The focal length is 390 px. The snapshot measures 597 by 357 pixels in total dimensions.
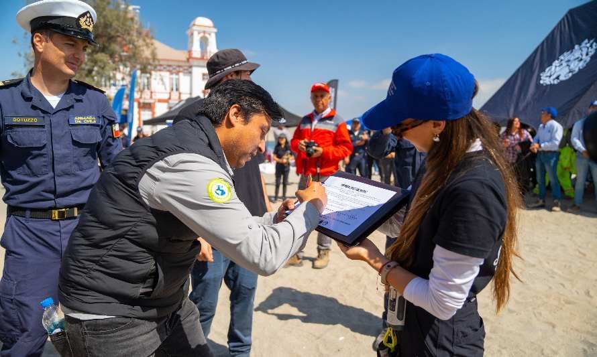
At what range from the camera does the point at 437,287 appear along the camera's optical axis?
139 centimetres

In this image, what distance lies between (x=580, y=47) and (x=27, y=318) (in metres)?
13.6

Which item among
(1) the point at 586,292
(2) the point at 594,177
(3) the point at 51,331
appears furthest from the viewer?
(2) the point at 594,177

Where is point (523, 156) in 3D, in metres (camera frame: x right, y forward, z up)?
(5.91, 10.25, 0.58)

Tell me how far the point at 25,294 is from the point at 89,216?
3.81 feet

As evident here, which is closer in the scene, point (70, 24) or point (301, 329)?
point (70, 24)

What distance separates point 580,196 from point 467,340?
9.29m

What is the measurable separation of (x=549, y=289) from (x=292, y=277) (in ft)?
10.5

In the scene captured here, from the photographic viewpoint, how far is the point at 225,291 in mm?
4770

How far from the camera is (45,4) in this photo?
8.15ft

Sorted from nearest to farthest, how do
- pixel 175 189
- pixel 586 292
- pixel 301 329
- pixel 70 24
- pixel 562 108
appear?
pixel 175 189 → pixel 70 24 → pixel 301 329 → pixel 586 292 → pixel 562 108

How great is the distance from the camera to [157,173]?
150 centimetres

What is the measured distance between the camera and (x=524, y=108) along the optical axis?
11.5 m

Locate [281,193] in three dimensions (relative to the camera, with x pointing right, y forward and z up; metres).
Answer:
(-0.54, 12.31, -0.49)

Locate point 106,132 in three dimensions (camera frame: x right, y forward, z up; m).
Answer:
(-1.43, 2.91, 0.34)

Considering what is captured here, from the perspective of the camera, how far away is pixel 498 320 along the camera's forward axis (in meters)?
4.02

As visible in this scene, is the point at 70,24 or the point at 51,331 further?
the point at 70,24

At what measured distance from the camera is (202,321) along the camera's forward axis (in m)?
2.91

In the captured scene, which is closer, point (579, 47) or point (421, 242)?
point (421, 242)

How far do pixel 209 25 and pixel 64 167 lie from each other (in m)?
53.4

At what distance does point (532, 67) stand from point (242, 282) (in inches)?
504

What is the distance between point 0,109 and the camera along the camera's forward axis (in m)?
2.44

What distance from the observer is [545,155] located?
9.21 m
